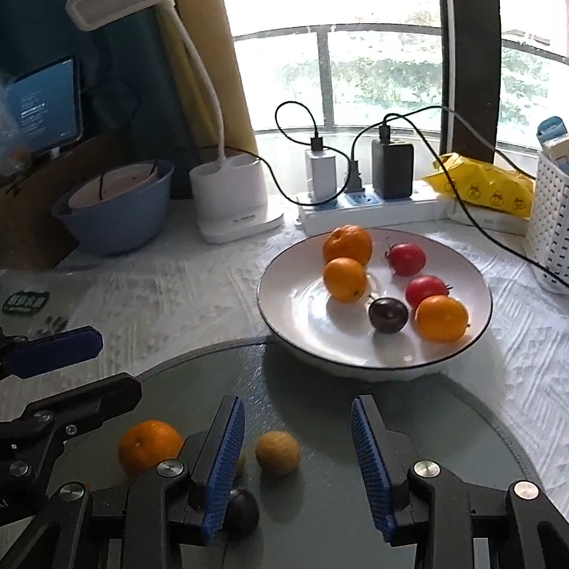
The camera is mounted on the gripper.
Q: Using top-left origin pixel coordinates, which of the brown kiwi or the dark plum has the maximum vertical coordinate?
A: The brown kiwi.
Q: If the dark plum were nudged slightly to the right from the camera's view, would the dark plum and the dark cherry-like fruit near (x=242, y=512) end up further apart or closer together?
A: Further apart.
Q: If the dark plum were turned to face toward the brown kiwi, which way would it face in the image, left or right?
A: Left.
Q: After rotating the image 180 degrees, would the dark cherry-like fruit near (x=242, y=512) be shown higher than the dark plum?
A: Yes.
